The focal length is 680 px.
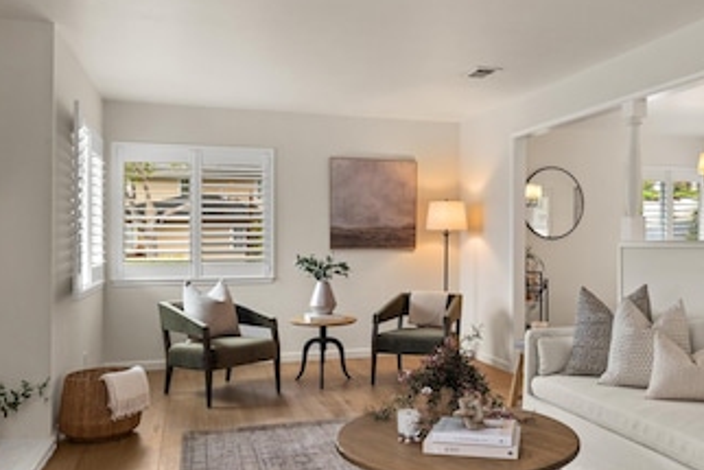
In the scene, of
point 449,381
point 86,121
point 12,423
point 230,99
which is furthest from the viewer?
point 230,99

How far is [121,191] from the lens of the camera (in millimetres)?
6566

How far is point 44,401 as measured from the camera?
4088mm

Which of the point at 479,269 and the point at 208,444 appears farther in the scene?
the point at 479,269

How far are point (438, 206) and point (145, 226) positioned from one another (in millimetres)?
2824

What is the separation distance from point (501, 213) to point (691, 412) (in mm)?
3707

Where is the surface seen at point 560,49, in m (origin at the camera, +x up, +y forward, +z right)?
(1.23, 4.62, 1.41)

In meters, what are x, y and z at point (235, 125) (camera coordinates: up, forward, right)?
(1.04, 6.88, -1.12)

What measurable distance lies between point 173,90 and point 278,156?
1219 millimetres

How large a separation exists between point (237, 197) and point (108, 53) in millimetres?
2109

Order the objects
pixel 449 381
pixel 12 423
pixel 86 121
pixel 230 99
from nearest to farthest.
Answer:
pixel 449 381, pixel 12 423, pixel 86 121, pixel 230 99

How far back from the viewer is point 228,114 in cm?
687

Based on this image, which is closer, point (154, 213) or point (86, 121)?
point (86, 121)

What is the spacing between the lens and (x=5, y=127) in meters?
4.15

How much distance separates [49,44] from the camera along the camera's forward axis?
14.1 ft

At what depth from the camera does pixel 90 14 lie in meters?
4.17

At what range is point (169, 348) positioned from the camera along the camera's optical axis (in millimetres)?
5375

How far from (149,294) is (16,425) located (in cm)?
257

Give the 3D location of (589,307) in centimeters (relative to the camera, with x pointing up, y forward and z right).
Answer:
(-43, 388, 139)

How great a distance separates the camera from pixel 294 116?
276 inches

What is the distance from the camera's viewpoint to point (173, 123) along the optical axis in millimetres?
6732

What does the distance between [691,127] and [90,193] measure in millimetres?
6223

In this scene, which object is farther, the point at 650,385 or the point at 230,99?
the point at 230,99
